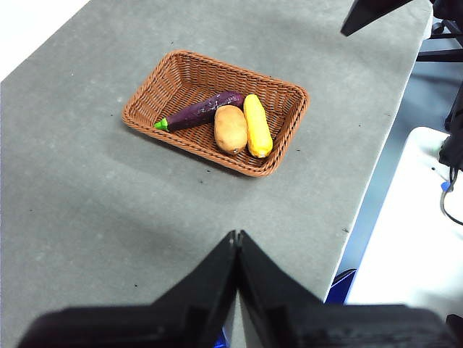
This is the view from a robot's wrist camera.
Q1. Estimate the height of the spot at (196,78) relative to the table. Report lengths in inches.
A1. 0.9 inches

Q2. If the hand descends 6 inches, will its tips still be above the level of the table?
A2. yes

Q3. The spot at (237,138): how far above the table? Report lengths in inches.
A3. 2.3 inches

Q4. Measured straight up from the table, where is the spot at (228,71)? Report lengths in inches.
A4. 2.4 inches

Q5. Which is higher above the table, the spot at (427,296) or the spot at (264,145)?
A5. the spot at (264,145)

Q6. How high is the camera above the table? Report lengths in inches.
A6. 19.7 inches

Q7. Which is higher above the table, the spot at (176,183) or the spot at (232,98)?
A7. the spot at (232,98)

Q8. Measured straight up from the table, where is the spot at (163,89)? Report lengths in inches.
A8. 1.3 inches

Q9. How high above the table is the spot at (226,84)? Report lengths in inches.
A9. 1.3 inches

